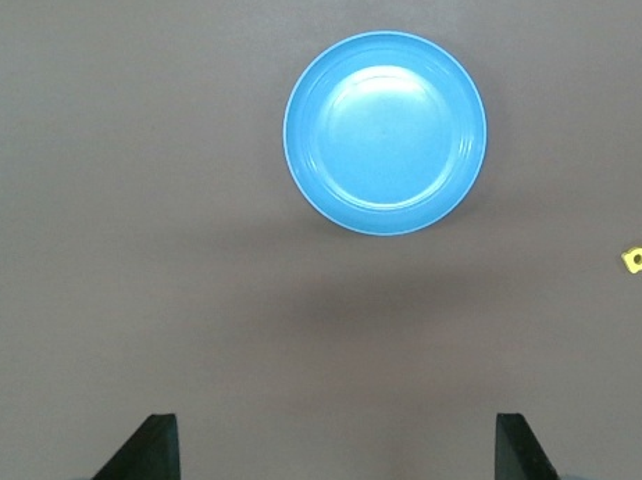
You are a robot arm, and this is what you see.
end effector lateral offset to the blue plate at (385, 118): 2.3 cm right
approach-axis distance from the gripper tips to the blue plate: 38.8 cm
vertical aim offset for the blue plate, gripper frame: 13.3 cm up
